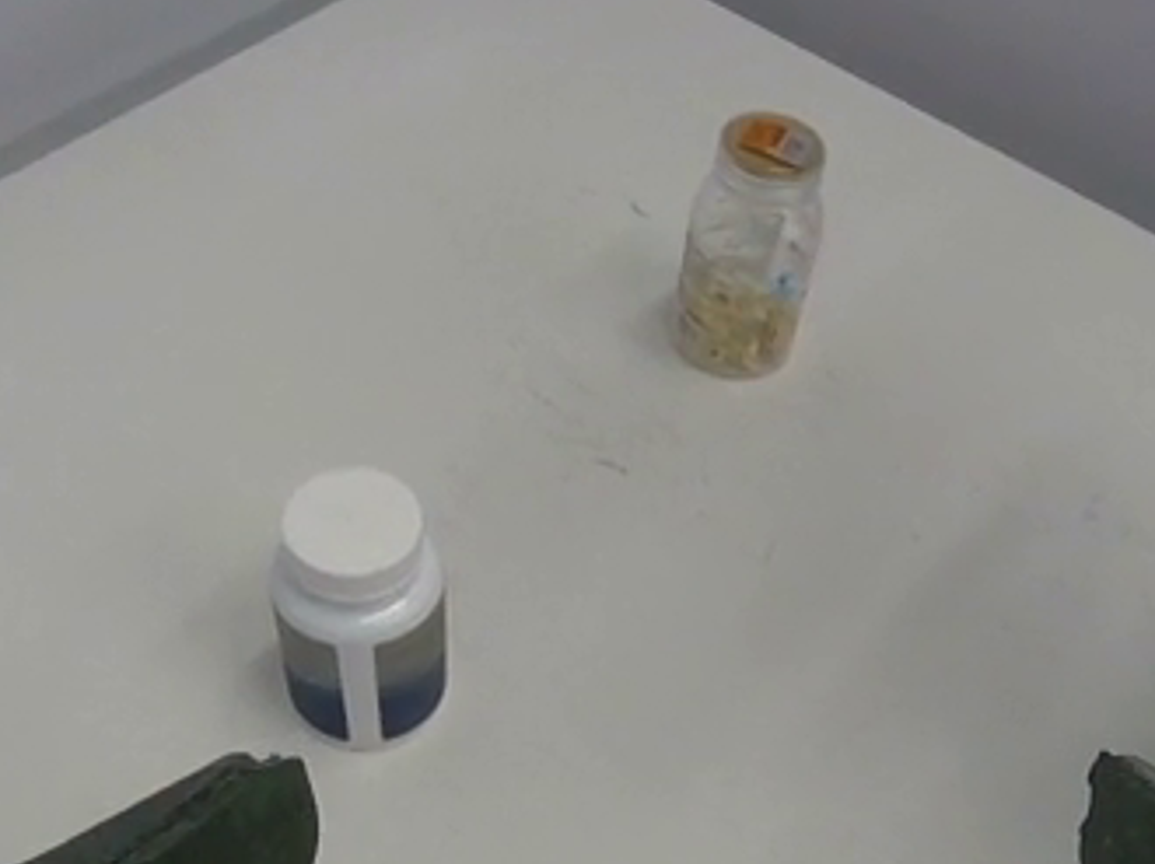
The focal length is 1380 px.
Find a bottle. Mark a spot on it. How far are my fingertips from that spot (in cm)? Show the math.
Where the fingertips would meet: pixel (688, 789), depth ~ 14.9 cm
Bottle: pixel (355, 564), depth ~ 37.3 cm
Ahead = object depth - fingertip depth = 37.3 - 14.9 = 22.4 cm
Right of the fingertips ~ -9.0 cm
Down from the fingertips ~ -3.4 cm
Total distance = sqrt(ahead**2 + right**2 + down**2) = sqrt(22.4**2 + (-9.0)**2 + (-3.4)**2) = 24.4 cm
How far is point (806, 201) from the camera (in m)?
0.497
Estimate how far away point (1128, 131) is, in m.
0.675
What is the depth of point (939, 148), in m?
0.664
